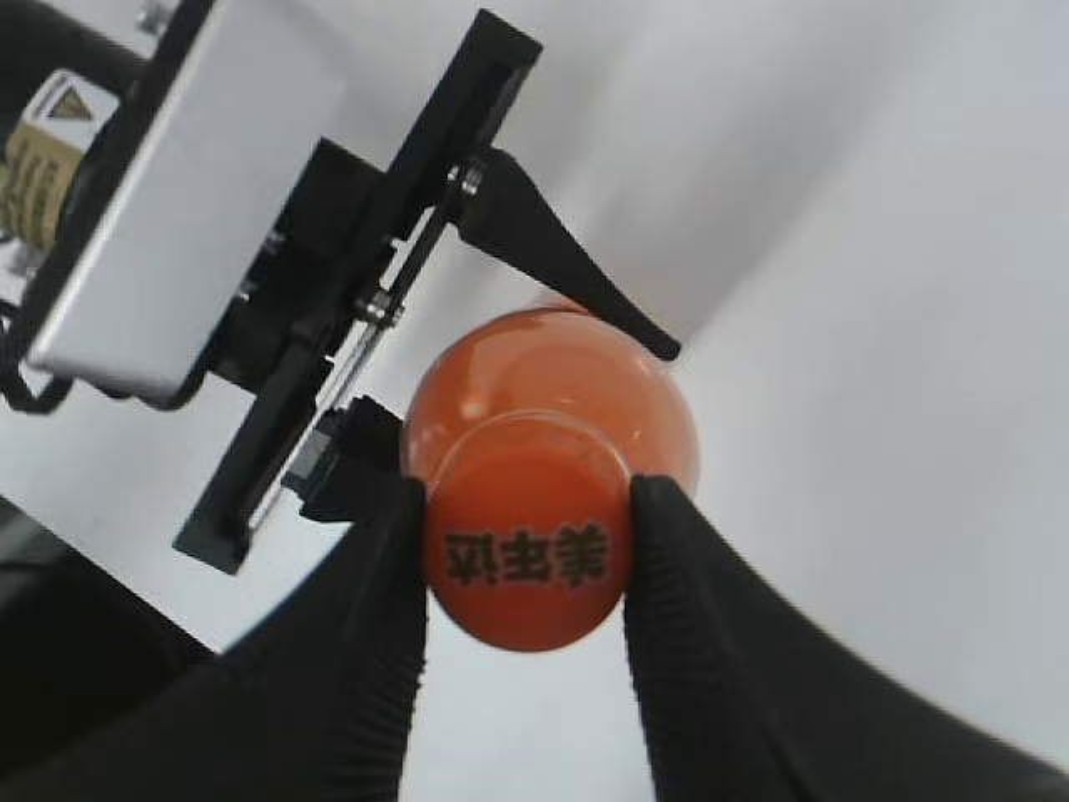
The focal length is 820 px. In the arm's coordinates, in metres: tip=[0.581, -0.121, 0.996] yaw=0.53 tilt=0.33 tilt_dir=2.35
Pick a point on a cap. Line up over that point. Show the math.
Cap: pixel (525, 560)
Going straight down, the gripper lands at: (530, 541)
Gap right in the picture ≈ 0.001 m
Gap up in the picture ≈ 0.001 m
Picture right, in the arm's axes = (cos(yaw), sin(yaw)) = (cos(0.53), sin(0.53)) = (0.863, 0.506)
Picture up, in the arm's axes = (-sin(yaw), cos(yaw)) = (-0.506, 0.863)
Move = gap right · picture right + gap up · picture up = 0.001 · (0.863, 0.506) + 0.001 · (-0.506, 0.863) = (0.000, 0.001) m
New position = tip + move = (0.581, -0.121) + (0.000, 0.001) = (0.581, -0.120) m
Distance to move = √(0.000² + 0.001²) = 0.001 m
Lined up before moving (within 0.02 m)? 0.001 < 0.02, so yes
